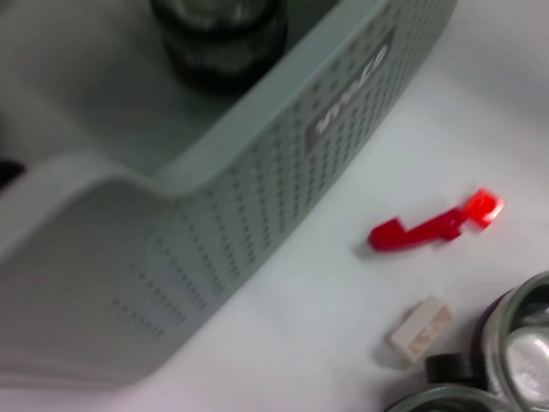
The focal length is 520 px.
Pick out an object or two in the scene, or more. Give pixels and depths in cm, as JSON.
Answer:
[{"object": "beige block", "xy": [420, 328], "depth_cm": 25.5}]

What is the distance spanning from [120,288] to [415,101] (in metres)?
0.23

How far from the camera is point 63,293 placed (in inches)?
5.02

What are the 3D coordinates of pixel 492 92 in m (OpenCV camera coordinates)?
(0.137, -0.072, 0.323)

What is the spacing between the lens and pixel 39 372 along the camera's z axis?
155mm

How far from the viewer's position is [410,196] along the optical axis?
0.973ft

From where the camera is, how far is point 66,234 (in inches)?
4.30

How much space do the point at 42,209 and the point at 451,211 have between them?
9.04 inches

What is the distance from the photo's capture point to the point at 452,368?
0.755 ft

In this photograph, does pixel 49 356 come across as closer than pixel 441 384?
Yes

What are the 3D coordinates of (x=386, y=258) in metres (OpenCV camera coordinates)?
(0.063, 0.027, 0.282)

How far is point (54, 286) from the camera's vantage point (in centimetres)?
12.1

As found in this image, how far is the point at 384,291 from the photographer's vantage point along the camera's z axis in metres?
0.28

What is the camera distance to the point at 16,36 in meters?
0.34

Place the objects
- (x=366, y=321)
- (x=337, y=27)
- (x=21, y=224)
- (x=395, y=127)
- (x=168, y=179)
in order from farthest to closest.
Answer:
1. (x=395, y=127)
2. (x=366, y=321)
3. (x=337, y=27)
4. (x=168, y=179)
5. (x=21, y=224)

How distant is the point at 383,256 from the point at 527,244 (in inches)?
3.05

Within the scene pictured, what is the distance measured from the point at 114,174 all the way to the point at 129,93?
242mm

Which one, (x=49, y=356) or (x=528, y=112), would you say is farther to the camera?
(x=528, y=112)
